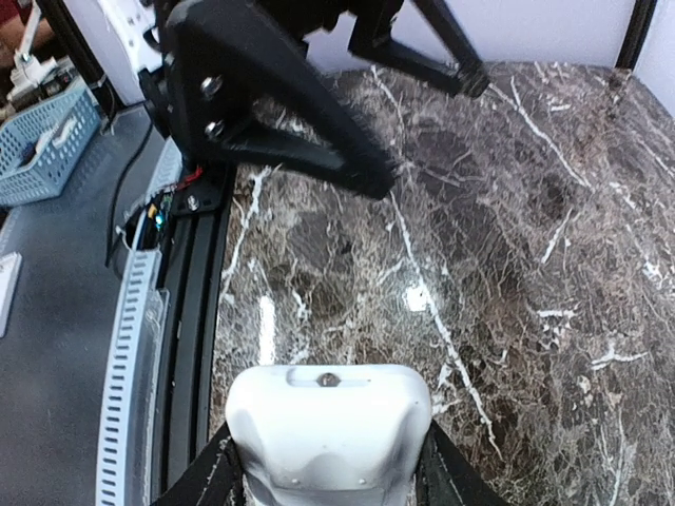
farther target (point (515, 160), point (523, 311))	point (515, 160)
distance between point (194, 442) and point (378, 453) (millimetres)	269
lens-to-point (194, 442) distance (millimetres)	276
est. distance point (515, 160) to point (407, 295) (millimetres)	217
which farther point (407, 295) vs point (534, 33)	point (534, 33)
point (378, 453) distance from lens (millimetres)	74
